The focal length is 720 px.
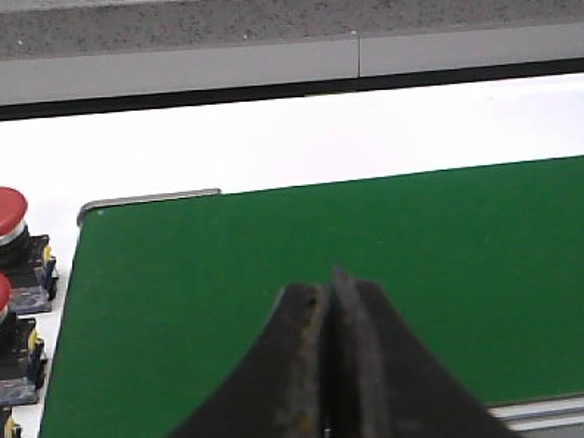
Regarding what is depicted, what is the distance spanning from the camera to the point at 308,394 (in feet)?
0.268

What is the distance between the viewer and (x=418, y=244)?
0.374m

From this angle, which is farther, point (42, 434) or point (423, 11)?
point (423, 11)

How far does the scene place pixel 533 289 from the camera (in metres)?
0.347

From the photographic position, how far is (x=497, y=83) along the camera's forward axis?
588 millimetres

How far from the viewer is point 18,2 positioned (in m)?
0.531

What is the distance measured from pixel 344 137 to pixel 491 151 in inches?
4.36

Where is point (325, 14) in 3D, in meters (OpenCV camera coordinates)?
(0.025, -0.155, 0.538)

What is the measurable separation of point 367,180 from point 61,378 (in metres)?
0.188

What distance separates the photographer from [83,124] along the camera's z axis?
582 mm

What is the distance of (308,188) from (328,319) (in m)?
0.297

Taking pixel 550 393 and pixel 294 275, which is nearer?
pixel 550 393

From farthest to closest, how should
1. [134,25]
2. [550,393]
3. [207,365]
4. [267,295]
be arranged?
1. [134,25]
2. [267,295]
3. [207,365]
4. [550,393]

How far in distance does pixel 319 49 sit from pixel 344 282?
475 millimetres

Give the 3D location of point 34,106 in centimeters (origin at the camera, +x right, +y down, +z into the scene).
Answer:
(-20.9, -9.2, 59.5)

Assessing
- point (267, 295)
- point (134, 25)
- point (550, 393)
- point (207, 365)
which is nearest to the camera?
point (550, 393)

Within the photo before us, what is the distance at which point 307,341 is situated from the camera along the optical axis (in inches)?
3.78

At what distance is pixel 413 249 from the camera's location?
37.2cm

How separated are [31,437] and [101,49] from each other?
0.291 m

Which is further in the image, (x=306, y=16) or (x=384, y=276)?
(x=306, y=16)

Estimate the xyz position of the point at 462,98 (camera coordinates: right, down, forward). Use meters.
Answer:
(0.139, -0.098, 0.577)

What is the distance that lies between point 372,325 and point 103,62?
51.2 cm

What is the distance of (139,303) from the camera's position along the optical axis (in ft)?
1.178
